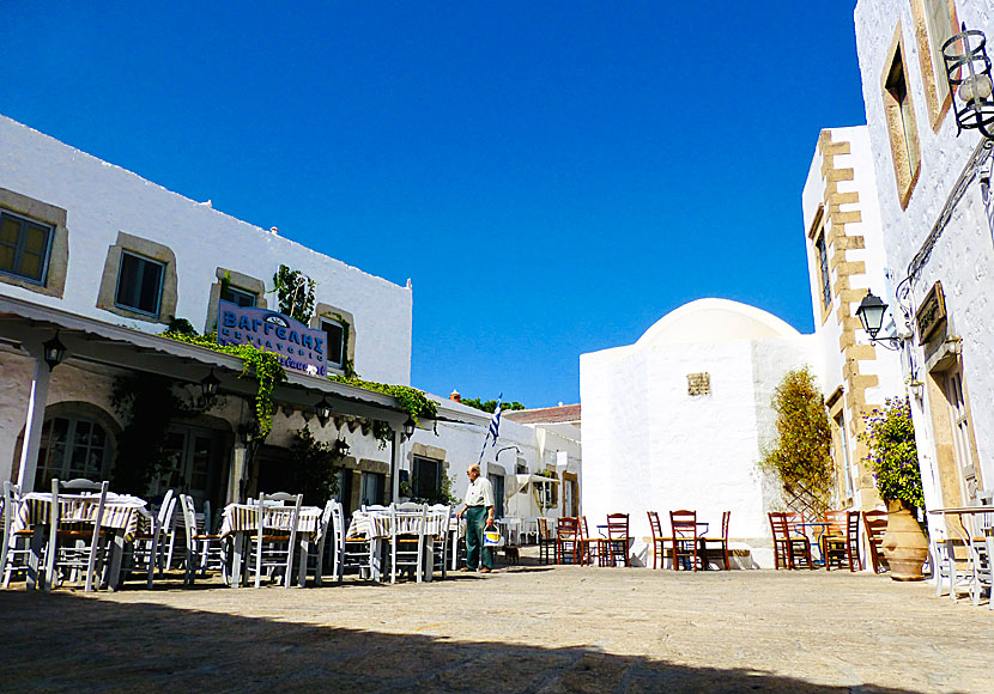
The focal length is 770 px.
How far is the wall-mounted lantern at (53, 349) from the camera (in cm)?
778.9
